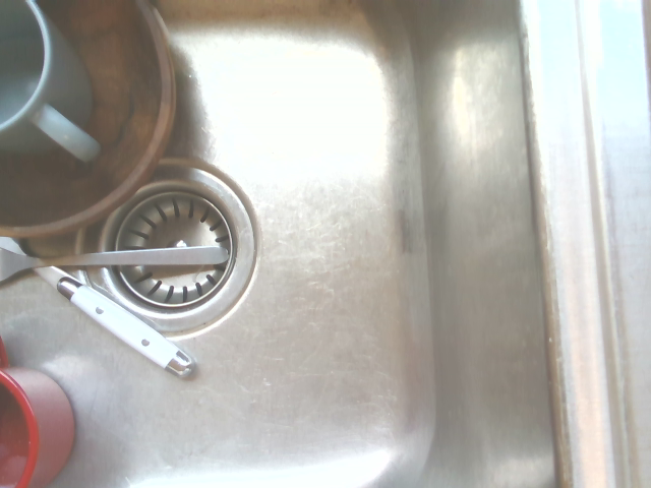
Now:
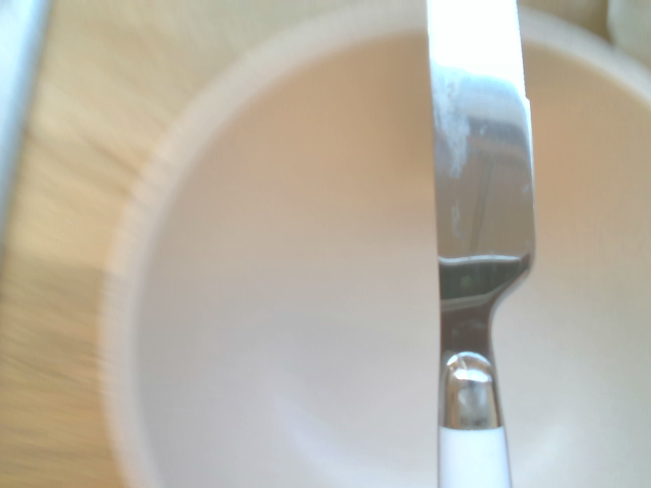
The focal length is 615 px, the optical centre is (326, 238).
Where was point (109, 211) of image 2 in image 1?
out of view
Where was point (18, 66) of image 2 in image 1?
out of view
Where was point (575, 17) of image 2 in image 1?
out of view
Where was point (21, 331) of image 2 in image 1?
out of view
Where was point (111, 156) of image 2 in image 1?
out of view
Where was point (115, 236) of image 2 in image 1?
out of view
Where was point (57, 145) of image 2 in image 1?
out of view
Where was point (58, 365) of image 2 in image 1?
out of view
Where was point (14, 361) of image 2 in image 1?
out of view
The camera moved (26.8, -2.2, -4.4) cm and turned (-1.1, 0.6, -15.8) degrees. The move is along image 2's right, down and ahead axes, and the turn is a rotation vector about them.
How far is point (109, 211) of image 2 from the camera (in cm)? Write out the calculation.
Same point in image 1: out of view, so can't triangulate
Depth by eye ~ 24.5 cm
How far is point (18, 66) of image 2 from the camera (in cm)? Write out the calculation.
Same point in image 1: out of view, so can't triangulate
Depth by eye ~ 24.0 cm
